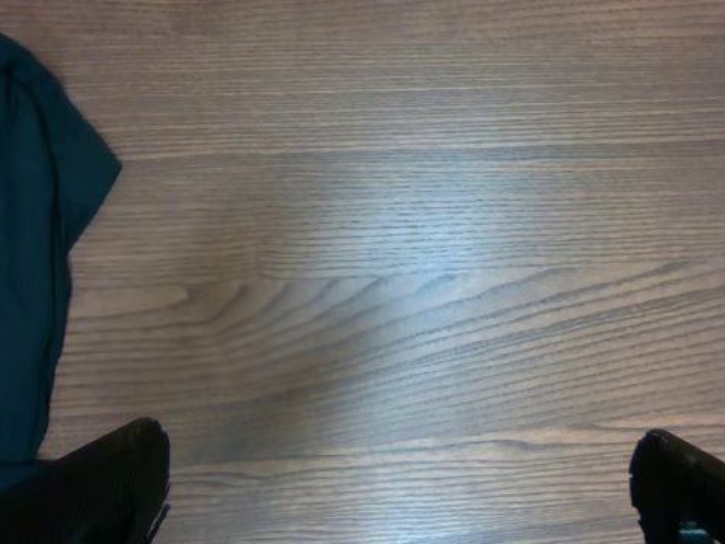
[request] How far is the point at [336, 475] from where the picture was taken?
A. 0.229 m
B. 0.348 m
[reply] B
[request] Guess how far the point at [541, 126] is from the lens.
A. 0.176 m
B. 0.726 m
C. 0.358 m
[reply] C
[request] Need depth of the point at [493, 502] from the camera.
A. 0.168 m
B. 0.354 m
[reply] B
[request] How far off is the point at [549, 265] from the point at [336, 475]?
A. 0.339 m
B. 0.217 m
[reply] B
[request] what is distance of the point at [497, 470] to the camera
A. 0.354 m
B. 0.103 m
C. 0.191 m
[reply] A
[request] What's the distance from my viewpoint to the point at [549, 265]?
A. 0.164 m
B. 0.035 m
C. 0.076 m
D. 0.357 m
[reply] D
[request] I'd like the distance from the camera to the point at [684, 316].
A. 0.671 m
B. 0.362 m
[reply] B
